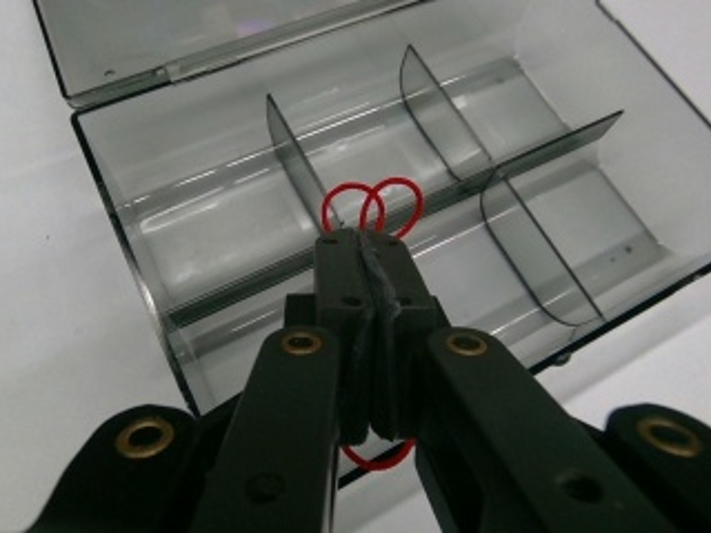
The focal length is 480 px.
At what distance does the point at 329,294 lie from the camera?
0.290 feet

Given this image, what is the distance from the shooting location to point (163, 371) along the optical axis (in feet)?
0.507

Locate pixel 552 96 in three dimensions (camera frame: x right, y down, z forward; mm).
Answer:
(84, -73, 213)

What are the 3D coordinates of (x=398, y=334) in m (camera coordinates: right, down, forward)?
(0.007, 0.012, 0.084)

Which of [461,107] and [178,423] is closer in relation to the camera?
[178,423]

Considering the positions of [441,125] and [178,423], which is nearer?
[178,423]

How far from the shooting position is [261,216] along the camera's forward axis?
0.583 feet

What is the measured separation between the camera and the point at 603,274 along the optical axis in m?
0.189

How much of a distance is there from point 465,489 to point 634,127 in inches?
6.61

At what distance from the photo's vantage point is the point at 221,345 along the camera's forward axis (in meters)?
0.158

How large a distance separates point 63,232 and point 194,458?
0.143m

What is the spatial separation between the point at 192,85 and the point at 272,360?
15.9cm

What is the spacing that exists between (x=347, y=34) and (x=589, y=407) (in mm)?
161

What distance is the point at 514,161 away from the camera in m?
0.178

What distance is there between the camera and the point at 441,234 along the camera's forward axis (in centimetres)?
18.4

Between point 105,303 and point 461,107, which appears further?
point 461,107

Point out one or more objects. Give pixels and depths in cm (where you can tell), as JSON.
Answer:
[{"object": "open compartment box", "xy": [187, 223], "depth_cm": 17.3}, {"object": "red rubber band", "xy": [372, 205]}]

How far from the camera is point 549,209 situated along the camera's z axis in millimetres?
196
